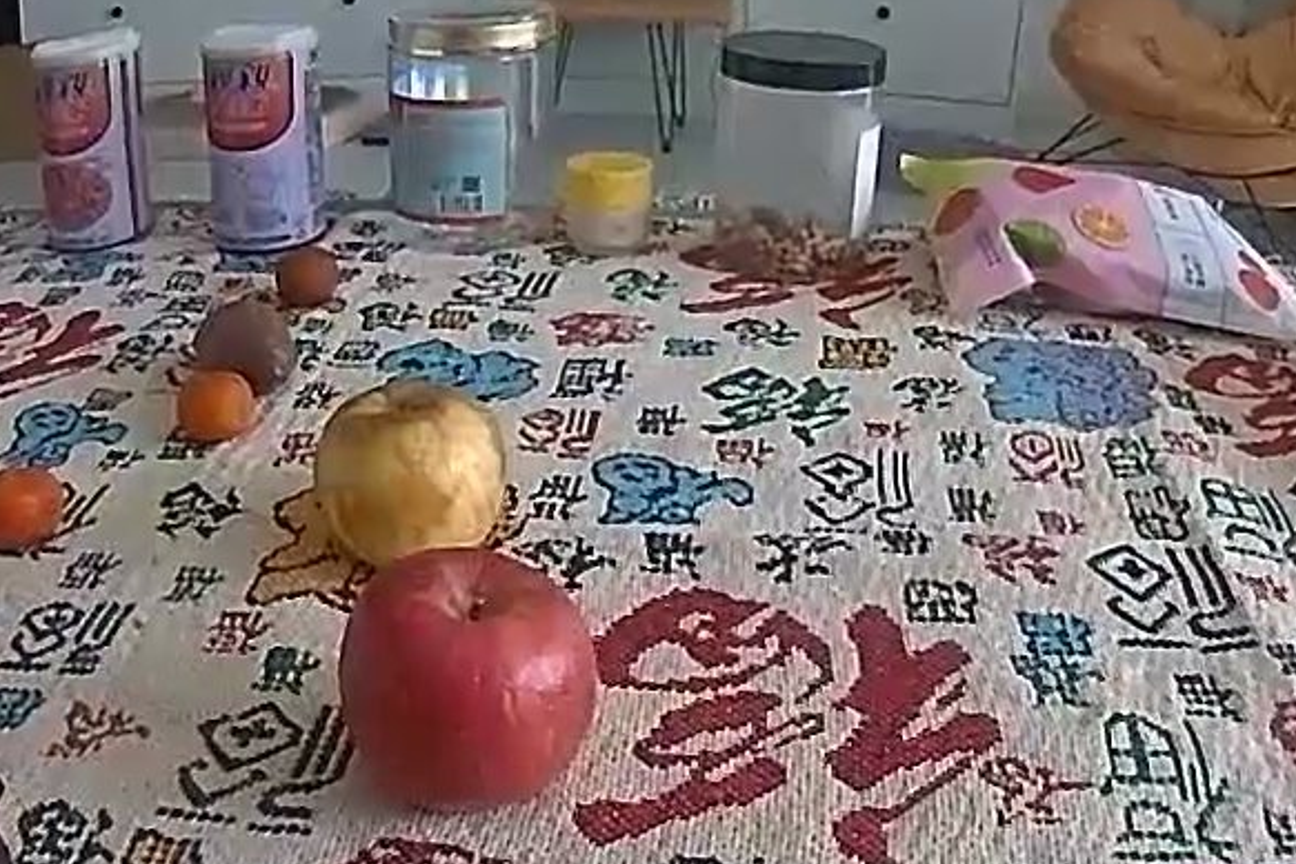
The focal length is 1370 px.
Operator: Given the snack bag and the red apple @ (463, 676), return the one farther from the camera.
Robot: The snack bag.
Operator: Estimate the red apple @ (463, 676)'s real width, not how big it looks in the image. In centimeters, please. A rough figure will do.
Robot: 6 centimeters.
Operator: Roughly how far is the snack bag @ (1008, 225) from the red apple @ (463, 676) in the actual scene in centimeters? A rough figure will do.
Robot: 42 centimeters.
